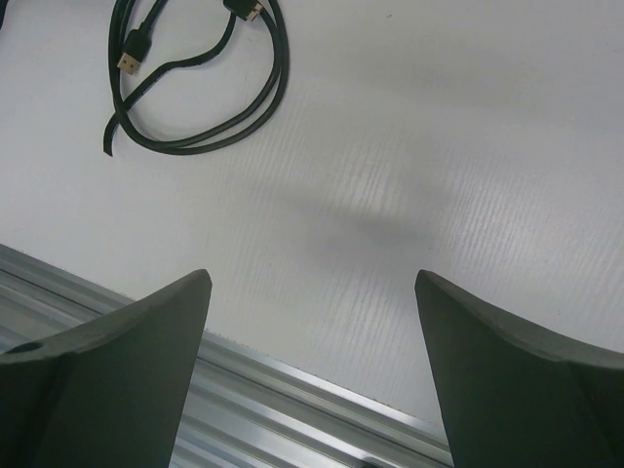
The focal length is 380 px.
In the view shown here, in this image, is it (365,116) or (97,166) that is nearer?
(365,116)

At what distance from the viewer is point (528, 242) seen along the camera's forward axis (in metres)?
0.243

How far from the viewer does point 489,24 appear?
23.5 centimetres

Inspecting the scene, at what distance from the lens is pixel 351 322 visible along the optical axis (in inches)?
10.97

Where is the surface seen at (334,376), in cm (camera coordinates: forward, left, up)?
(28.7, -1.6, -10.4)

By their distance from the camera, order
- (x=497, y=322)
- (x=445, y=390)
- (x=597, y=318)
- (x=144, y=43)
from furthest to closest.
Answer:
(x=144, y=43)
(x=597, y=318)
(x=445, y=390)
(x=497, y=322)

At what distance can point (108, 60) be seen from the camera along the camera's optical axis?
0.294 meters

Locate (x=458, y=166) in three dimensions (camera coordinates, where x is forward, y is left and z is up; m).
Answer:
(0.249, -0.096, 0.048)

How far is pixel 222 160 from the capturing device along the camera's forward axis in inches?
11.38

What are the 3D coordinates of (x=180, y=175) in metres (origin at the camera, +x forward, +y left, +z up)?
(0.299, 0.104, 0.050)

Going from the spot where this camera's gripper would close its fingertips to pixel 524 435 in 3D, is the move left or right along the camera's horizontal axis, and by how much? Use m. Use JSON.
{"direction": "right", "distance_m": 0.043}

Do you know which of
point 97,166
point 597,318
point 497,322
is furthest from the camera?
point 97,166

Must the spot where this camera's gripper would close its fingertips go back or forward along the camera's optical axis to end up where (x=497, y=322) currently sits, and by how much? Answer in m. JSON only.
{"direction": "back", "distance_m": 0.057}

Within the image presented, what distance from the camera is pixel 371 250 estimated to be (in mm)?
269

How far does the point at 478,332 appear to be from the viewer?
94 millimetres

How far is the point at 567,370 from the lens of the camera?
0.199 ft

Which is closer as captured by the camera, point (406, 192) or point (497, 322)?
point (497, 322)

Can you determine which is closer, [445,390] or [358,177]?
[445,390]

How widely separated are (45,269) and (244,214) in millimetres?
206

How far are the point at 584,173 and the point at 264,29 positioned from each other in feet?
0.762

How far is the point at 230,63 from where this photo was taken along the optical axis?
0.279 m

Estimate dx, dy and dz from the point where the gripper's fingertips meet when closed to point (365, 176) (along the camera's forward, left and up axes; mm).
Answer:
(115, -37, 61)

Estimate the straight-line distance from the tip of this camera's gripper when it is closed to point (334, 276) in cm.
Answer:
13.0

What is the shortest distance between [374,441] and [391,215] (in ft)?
0.565

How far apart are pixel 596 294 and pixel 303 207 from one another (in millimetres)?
198

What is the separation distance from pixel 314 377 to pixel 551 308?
6.77 inches

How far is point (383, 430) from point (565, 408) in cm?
25.3
